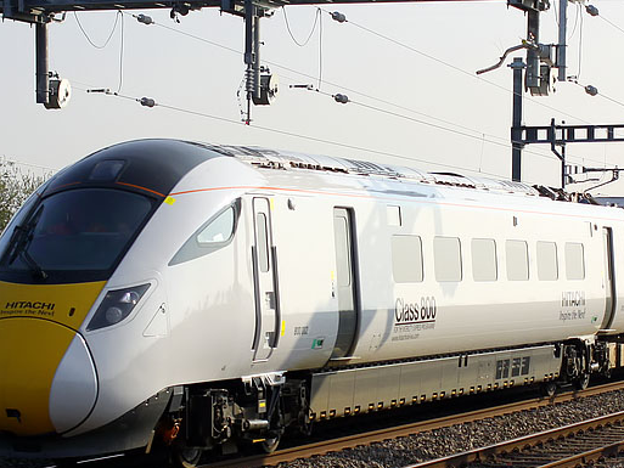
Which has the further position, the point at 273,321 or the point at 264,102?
the point at 264,102

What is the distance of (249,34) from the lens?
19092 mm

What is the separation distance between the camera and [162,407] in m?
11.9

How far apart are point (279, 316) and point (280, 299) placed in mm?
162

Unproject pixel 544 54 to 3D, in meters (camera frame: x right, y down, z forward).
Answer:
(3.00, -2.33, 17.61)

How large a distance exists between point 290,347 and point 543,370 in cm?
722

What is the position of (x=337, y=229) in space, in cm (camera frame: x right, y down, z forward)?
(27, -5, 1435)

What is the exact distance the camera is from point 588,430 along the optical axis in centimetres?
1623

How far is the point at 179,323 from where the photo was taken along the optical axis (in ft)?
39.1

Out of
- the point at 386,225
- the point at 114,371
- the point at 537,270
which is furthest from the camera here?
the point at 537,270

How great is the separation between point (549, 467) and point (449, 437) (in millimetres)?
2700

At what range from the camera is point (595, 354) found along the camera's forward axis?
21.5m

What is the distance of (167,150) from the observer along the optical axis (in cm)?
1285

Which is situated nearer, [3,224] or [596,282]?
[596,282]

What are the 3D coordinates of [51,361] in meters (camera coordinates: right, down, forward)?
(-2.09, 1.03, 11.44)

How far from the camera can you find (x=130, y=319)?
11.6 meters

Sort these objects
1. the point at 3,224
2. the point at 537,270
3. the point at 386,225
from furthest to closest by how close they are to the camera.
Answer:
the point at 3,224, the point at 537,270, the point at 386,225

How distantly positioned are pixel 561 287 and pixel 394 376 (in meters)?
4.44

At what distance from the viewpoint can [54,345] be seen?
1150 cm

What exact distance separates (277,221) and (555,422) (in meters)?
5.49

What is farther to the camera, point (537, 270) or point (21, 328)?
point (537, 270)

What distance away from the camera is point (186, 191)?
40.6 ft

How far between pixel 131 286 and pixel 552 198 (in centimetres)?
985
